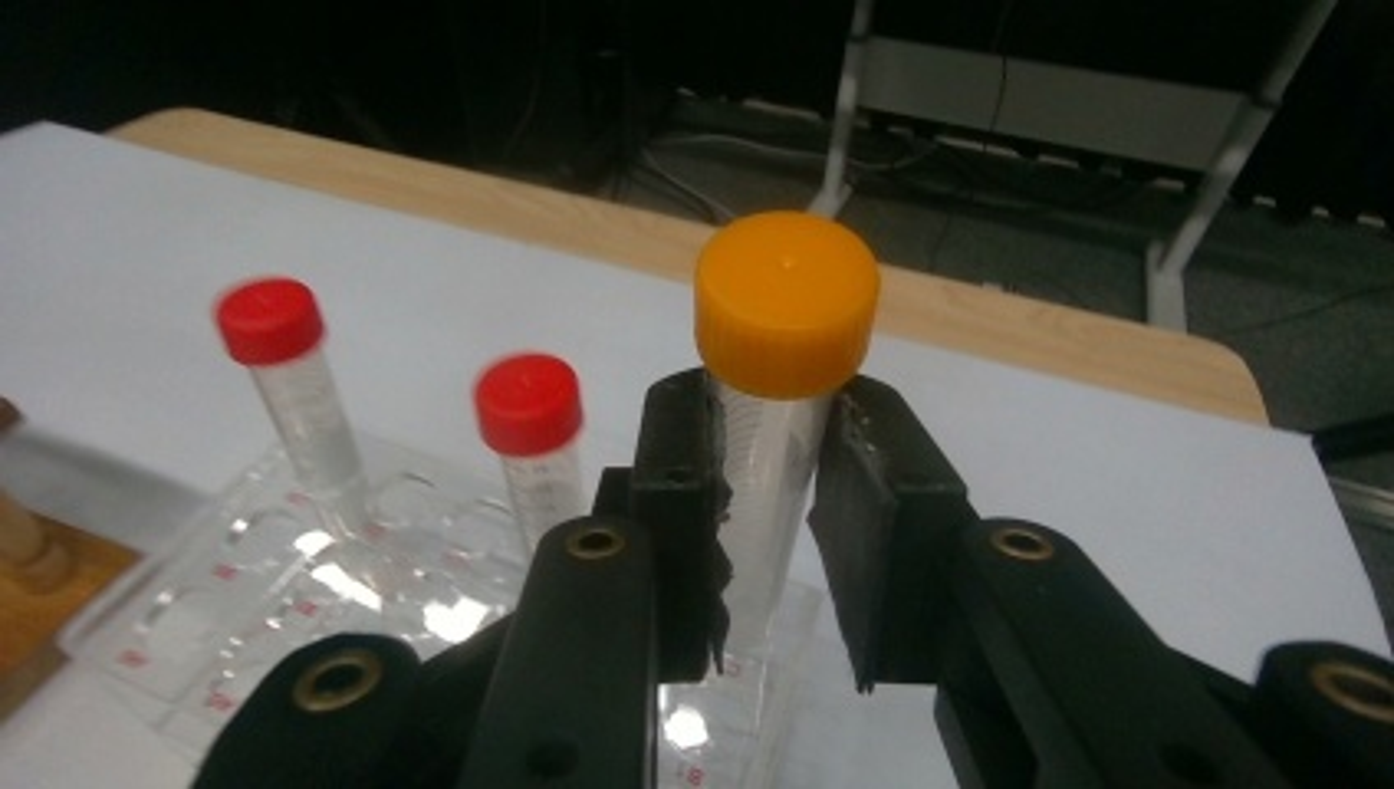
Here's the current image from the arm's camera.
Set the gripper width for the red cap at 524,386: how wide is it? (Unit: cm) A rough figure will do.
2 centimeters
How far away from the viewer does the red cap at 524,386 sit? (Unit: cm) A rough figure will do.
14 centimeters
